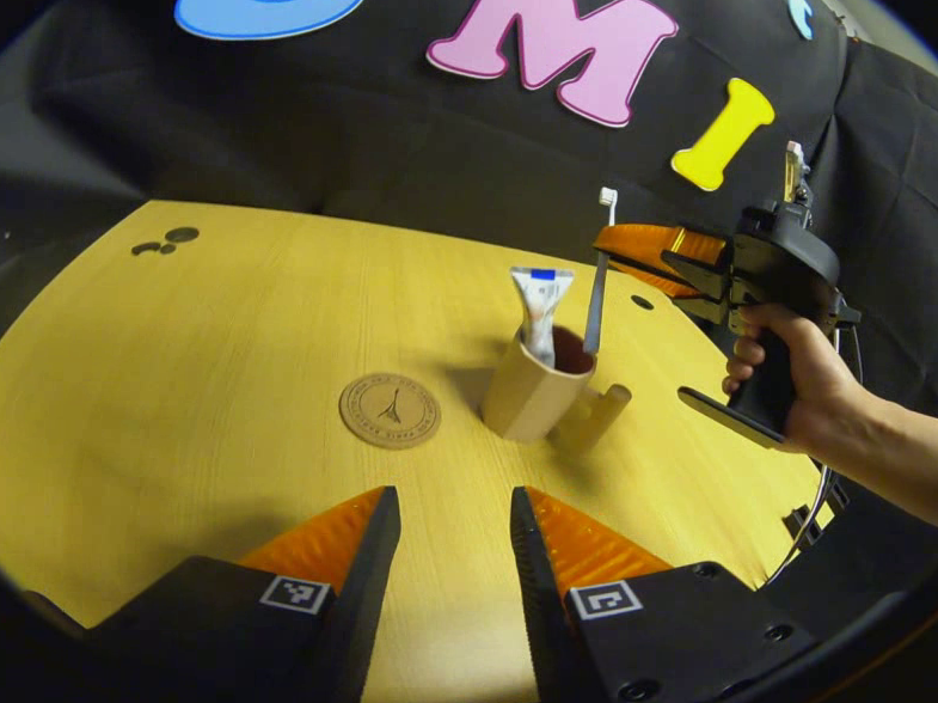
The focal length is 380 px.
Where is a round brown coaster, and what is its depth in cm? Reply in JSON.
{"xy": [387, 408], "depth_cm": 32.3}
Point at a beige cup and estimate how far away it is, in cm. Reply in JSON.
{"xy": [531, 393], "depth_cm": 30.3}
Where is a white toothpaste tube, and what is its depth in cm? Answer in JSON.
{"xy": [541, 282], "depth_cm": 27.6}
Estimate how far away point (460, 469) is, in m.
0.294
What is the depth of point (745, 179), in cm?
62.7
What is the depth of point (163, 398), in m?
0.244
